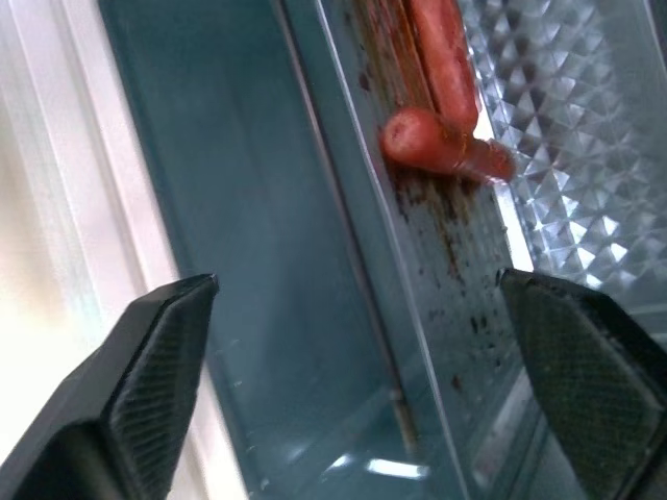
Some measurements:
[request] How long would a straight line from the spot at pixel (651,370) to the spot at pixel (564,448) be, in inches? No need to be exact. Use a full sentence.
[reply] The estimated distance from the spot at pixel (564,448) to the spot at pixel (651,370) is 1 inch.
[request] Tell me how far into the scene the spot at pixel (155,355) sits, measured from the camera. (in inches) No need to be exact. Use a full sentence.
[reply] The photo places the spot at pixel (155,355) at a depth of 3 inches.
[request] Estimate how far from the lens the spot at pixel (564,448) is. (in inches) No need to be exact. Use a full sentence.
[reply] The estimated depth of the spot at pixel (564,448) from the camera is 3 inches.
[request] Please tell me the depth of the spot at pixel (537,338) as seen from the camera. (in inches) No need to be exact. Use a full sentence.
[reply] Relative to the camera, the spot at pixel (537,338) sits at a depth of 3 inches.
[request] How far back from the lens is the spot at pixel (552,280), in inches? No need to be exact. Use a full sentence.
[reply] The z-distance from the camera to the spot at pixel (552,280) is 3 inches.
